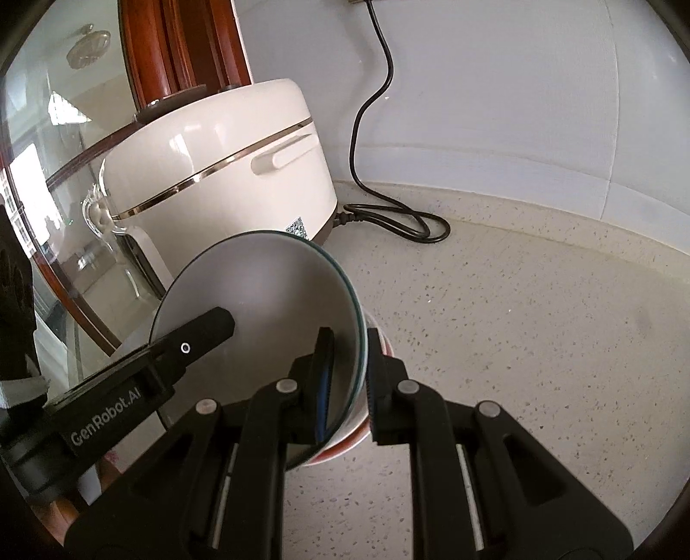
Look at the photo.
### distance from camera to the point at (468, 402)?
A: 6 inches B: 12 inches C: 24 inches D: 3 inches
A

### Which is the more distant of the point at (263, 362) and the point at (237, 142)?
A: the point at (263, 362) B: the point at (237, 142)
B

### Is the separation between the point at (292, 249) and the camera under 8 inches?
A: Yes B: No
A

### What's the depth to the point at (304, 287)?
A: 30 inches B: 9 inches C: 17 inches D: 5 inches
D

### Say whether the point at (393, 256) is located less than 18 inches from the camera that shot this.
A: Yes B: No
A

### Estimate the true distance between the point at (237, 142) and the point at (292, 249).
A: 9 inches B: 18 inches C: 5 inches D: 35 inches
C

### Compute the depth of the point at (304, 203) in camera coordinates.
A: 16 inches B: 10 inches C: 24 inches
B

